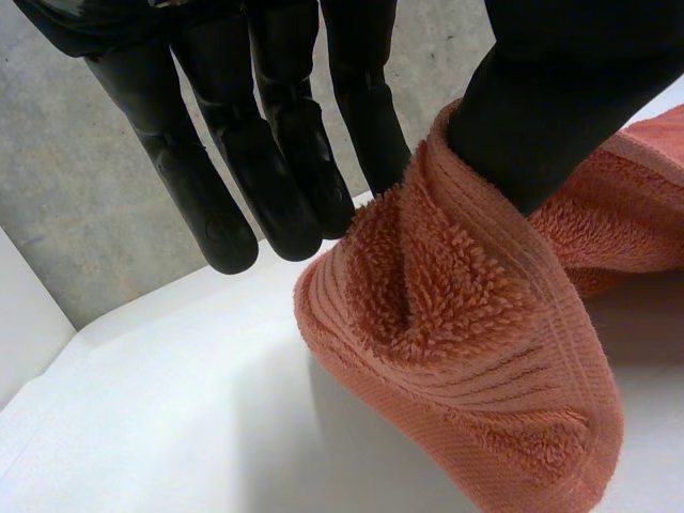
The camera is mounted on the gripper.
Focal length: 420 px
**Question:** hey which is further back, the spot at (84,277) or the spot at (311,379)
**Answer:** The spot at (84,277).

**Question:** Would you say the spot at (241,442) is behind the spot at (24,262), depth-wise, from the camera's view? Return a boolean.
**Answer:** False

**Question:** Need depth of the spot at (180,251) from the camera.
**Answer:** 25.0 inches.

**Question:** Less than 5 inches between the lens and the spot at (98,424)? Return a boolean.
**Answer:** False

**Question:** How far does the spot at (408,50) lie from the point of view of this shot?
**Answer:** 25.2 inches.

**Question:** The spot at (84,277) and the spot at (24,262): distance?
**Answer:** 2.9 inches.

